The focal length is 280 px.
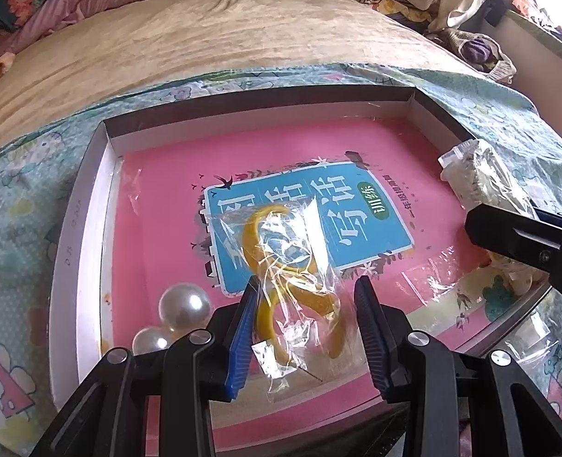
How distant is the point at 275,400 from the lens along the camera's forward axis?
112mm

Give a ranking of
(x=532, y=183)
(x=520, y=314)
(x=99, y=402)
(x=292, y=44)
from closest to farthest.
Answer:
(x=99, y=402), (x=520, y=314), (x=532, y=183), (x=292, y=44)

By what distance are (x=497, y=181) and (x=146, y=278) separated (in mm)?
186

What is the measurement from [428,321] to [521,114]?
46.0 cm

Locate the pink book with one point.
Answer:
(161, 255)

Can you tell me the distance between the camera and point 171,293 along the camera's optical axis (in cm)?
10.8

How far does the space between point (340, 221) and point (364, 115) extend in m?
0.137

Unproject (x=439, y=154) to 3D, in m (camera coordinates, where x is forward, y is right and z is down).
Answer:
(0.232, 0.148, -0.069)

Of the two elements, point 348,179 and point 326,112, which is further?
point 326,112

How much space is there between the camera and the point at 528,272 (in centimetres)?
13.0

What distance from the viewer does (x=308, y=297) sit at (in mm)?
117

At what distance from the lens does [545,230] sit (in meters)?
0.073

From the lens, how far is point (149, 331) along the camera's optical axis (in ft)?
0.332

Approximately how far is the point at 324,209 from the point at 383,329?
0.106 metres

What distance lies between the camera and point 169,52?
1.181ft

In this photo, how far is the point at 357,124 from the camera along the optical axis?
9.74 inches

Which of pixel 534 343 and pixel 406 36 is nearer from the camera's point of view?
pixel 534 343

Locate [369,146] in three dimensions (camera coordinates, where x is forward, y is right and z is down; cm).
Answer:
(22.9, 7.5, -7.0)
